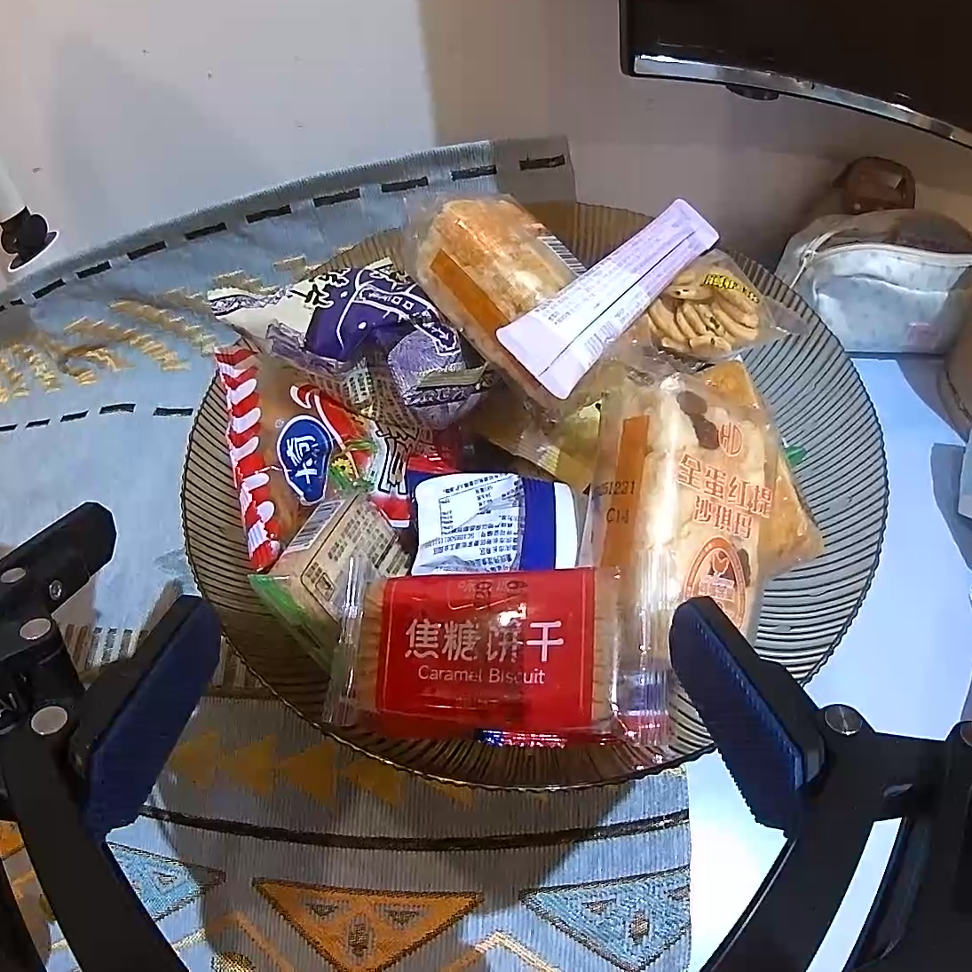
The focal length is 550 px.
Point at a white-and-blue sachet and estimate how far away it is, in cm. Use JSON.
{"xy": [487, 533], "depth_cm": 16.2}
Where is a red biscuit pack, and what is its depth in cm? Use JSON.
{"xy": [487, 653], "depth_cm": 12.1}
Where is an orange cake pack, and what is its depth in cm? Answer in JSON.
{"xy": [700, 502], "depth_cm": 13.7}
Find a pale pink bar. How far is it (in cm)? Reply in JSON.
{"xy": [603, 298], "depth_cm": 15.9}
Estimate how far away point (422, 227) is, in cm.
18.2
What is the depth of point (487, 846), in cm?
16.2
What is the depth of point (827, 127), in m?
0.264
